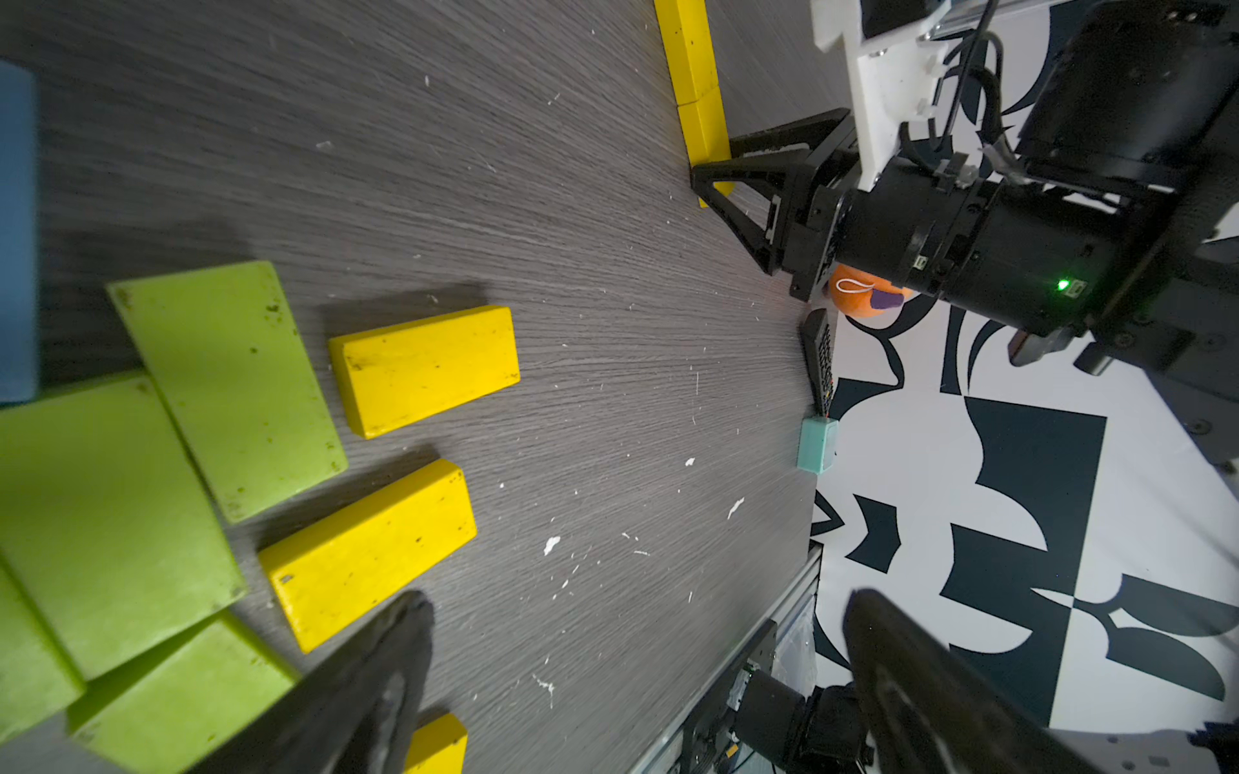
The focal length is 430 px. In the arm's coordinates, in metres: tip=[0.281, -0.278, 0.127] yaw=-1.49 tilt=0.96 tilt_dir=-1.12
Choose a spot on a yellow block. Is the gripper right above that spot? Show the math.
Yellow block: pixel (355, 557)
Going straight down, the gripper lands at: (415, 498)
Gap right in the picture: about -0.020 m
Gap up in the picture: about -0.011 m
Picture right, in the arm's axes = (cos(yaw), sin(yaw)) = (cos(-1.49), sin(-1.49)) = (0.081, -0.997)
Picture up, in the arm's axes = (-sin(yaw), cos(yaw)) = (0.997, 0.081)
Move = gap right * picture right + gap up * picture up = -0.020 * (0.081, -0.997) + (-0.011) * (0.997, 0.081) = (-0.013, 0.019) m
Target = tip + move = (0.281, -0.278) + (-0.013, 0.019) = (0.268, -0.259) m
Distance to move = sqrt((-0.013)^2 + 0.019^2) = 0.023 m
Lined up (within 0.02 m)? 0.023 >= 0.02, so no
